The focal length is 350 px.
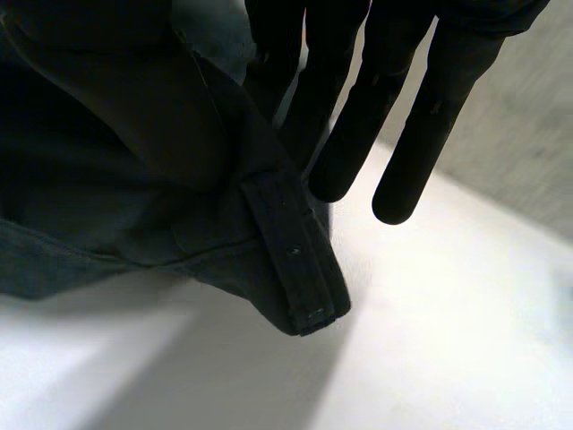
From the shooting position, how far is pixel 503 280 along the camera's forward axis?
14.71 inches

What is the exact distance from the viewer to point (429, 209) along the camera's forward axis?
47.2 centimetres

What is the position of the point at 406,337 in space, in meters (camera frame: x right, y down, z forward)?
(0.091, 0.093, 0.262)

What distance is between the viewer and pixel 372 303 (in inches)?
11.00

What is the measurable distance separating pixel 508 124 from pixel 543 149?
6.9 cm

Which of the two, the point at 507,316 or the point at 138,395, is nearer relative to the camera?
the point at 138,395

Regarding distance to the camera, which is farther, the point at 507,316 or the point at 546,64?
the point at 546,64

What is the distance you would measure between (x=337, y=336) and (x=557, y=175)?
55.0cm

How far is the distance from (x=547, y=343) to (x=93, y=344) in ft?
1.161

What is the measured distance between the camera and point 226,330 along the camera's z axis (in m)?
0.219

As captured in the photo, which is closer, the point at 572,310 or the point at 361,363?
the point at 361,363

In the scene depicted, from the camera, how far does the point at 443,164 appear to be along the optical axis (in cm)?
64.4

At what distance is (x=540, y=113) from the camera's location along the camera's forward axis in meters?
0.557

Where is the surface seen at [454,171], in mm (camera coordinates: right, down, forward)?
(312, -74, 640)

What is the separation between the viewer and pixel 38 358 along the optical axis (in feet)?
0.561

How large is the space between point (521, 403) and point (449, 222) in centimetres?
25.2

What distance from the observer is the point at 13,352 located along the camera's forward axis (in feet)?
0.557

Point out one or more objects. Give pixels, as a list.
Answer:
- stitched band [295, 259]
